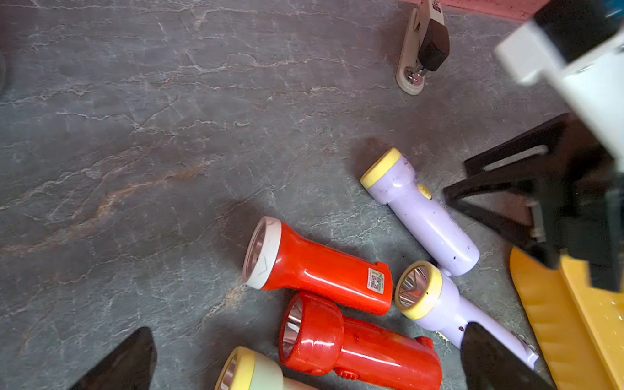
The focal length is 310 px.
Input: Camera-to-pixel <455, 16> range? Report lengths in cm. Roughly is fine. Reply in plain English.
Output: Pixel <455, 16> sits 48 cm from the camera.
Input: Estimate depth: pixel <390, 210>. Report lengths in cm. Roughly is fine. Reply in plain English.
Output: Pixel <390, 210> appears at a camera distance of 32 cm.
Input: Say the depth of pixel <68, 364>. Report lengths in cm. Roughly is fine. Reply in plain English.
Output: Relative to the camera, pixel <68, 364> sits at a depth of 20 cm.
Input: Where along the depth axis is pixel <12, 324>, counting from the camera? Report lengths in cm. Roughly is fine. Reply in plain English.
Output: In camera coordinates, pixel <12, 324> has a depth of 19 cm.
